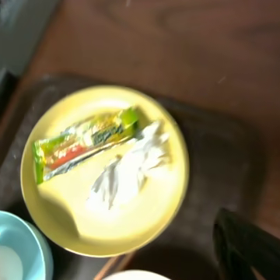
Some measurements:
Q1. Length of the straight line joining the plate at <108, 210> and the spot at <191, 92>? Tell me briefly.
A1. They're about 16.7 cm apart.

Q2. Less than 50 cm from the camera: is that where the spot at <137, 93> is?
A2. yes

Q3. need distance the spot at <62, 67> to the spot at <279, 82>
Tell me briefly.
A3. Looks like 26.4 cm.

Q4. camera to the whitish scrap at <128, 168> distance pls
Tell me briefly.
A4. I'd estimate 26.7 cm.

